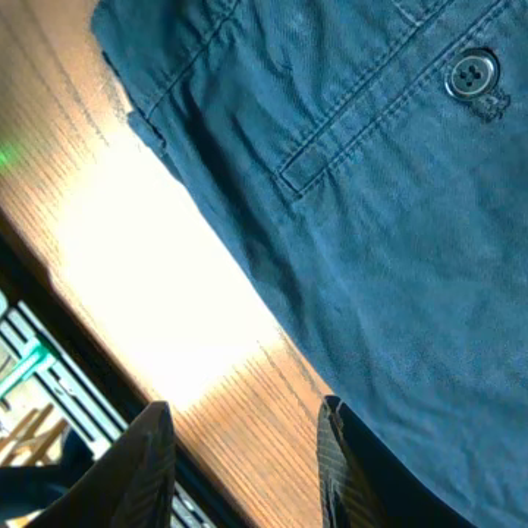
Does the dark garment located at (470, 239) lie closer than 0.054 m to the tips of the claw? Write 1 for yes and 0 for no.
0
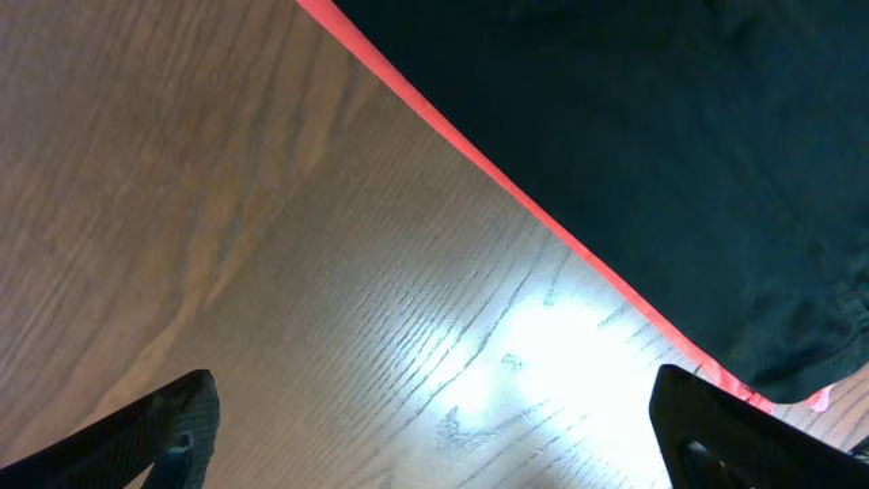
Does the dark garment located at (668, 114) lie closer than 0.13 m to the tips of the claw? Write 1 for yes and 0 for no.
0
